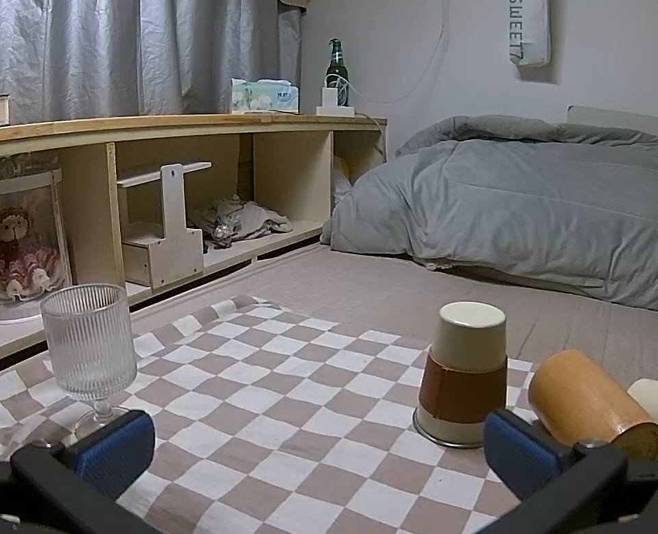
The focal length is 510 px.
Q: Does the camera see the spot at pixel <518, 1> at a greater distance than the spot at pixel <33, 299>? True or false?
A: true
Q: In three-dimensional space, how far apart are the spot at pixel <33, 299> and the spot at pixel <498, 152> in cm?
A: 107.1 cm
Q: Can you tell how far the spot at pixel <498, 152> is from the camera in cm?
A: 120.6 cm
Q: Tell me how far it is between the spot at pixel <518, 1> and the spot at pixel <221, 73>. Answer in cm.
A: 85.5 cm
